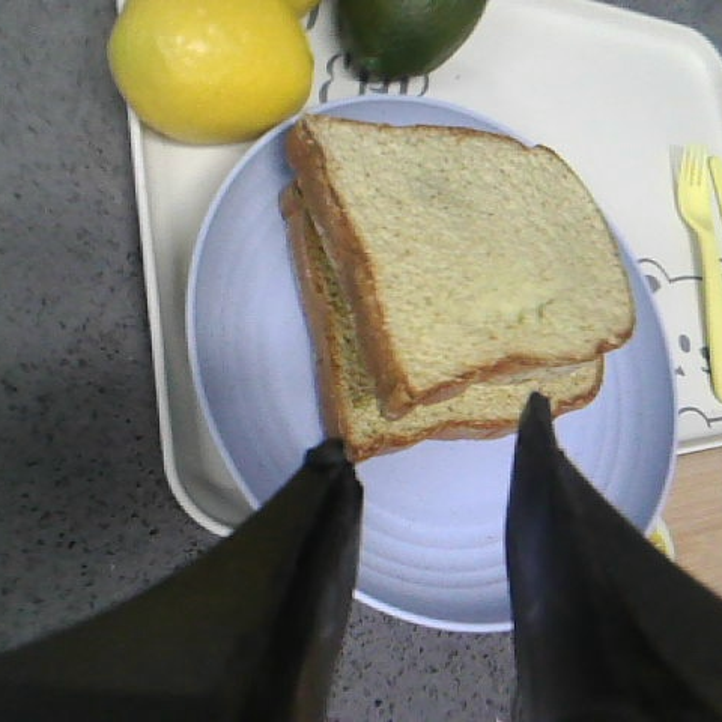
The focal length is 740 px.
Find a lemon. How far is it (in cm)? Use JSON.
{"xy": [211, 71], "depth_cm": 25.3}
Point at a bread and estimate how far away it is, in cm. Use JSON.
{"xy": [474, 251], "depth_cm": 27.3}
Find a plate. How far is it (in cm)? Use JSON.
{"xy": [430, 555], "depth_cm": 28.4}
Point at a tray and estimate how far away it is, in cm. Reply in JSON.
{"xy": [615, 86], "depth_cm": 44.8}
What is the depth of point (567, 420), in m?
0.35
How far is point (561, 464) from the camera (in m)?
0.11
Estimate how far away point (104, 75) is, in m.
0.29
